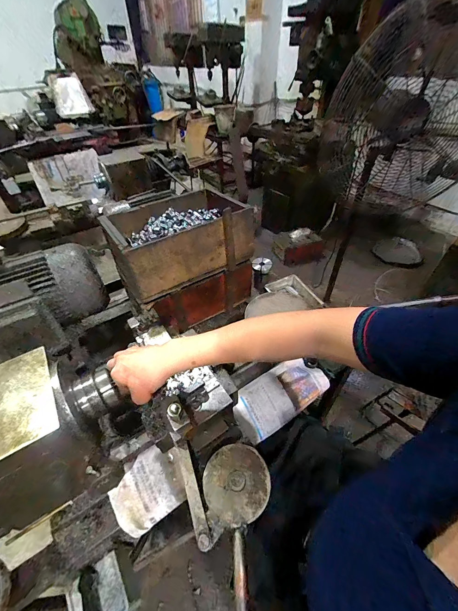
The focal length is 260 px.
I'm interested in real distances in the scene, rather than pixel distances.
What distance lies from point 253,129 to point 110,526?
9.127 feet

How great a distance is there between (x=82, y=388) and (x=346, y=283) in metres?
2.132

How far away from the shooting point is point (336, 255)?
7.383 ft

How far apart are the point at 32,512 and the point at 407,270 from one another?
8.241 ft

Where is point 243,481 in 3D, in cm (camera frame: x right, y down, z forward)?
(2.2, 26.3, 39.2)

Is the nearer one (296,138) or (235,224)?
(235,224)

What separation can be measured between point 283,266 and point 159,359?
7.169ft

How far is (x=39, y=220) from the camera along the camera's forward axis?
3.848 ft

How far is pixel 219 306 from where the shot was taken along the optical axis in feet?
2.779

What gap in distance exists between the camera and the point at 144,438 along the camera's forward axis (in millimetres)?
477

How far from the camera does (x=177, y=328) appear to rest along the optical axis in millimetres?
792

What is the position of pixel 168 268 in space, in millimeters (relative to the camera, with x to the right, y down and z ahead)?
(-148, -90, 645)

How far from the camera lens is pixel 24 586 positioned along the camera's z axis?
1.448 feet

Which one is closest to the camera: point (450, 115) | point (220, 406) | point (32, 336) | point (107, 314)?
point (220, 406)

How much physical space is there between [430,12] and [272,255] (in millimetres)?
1684

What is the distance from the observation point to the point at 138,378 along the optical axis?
378 millimetres

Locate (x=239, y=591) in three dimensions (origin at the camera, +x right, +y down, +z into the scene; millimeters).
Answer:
(13, 352, 323)

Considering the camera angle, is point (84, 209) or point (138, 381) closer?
point (138, 381)

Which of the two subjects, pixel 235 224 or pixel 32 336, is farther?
pixel 235 224

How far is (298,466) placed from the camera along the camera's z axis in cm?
56.4

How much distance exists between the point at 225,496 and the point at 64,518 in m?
0.344

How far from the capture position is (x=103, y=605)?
46.4 cm

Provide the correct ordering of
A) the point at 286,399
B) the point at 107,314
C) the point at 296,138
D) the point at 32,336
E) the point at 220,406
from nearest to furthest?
1. the point at 220,406
2. the point at 32,336
3. the point at 286,399
4. the point at 107,314
5. the point at 296,138
